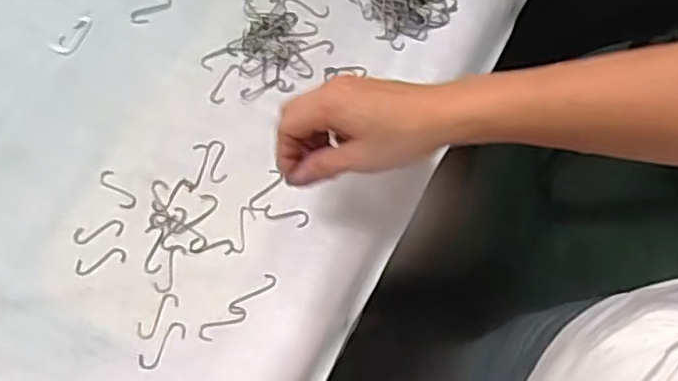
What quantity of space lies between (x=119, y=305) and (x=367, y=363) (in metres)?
0.806

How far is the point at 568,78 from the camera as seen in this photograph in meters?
0.384

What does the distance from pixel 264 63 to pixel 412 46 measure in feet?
0.408

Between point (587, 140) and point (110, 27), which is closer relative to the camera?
point (587, 140)

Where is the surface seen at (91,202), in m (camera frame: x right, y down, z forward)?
(-0.192, 0.010, 0.516)

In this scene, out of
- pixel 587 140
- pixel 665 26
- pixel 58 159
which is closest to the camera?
pixel 587 140

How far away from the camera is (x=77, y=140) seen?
0.534m

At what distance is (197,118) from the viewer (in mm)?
541

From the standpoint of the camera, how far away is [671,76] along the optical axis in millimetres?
359

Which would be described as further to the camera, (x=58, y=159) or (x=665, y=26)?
(x=665, y=26)

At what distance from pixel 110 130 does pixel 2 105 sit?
0.091 meters

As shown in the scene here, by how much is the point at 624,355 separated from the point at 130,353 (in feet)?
1.090

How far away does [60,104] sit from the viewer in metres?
0.545

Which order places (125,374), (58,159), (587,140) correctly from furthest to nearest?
(58,159) > (125,374) > (587,140)

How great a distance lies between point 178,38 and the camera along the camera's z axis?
0.570 metres

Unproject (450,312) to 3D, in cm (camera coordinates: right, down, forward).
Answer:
(21.3, 23.4, 124.3)

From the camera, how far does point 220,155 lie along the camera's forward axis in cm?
53.0

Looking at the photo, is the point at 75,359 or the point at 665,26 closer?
the point at 75,359

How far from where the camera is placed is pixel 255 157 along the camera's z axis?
52.7 cm

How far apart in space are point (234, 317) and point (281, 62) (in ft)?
0.710

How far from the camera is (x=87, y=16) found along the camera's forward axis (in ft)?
1.892

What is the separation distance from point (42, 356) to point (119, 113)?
0.654ft

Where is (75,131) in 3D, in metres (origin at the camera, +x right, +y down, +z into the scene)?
(-0.211, -0.046, 0.538)
